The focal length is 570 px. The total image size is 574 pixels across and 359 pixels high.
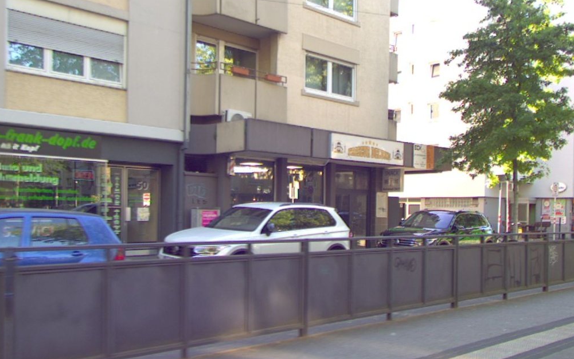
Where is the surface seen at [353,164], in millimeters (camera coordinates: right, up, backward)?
(2310, 483, -20229)

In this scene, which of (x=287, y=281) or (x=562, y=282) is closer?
(x=287, y=281)

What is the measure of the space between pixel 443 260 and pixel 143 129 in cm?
917

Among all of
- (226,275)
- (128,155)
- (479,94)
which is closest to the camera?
(226,275)

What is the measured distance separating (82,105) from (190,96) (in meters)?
3.17

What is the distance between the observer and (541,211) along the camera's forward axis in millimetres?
37159

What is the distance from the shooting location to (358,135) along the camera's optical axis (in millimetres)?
17240

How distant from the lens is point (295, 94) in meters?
18.1

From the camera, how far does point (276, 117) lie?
56.2 feet

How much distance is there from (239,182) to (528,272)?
1562 centimetres

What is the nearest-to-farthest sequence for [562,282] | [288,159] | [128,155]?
[562,282] < [128,155] < [288,159]

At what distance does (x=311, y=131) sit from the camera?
1608cm

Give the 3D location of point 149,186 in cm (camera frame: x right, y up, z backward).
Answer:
(-395, -19, -1607)

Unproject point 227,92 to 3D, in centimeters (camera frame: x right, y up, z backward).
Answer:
(-167, 231, -1589)

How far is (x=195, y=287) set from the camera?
15.5ft

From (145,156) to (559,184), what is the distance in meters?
29.7

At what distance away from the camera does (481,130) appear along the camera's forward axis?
66.0 ft

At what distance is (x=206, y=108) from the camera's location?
15789 mm

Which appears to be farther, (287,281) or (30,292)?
(287,281)

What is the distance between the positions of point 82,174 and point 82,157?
0.38 metres

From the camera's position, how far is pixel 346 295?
240 inches

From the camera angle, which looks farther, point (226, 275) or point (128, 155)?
point (128, 155)

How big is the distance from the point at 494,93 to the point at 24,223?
52.1 feet
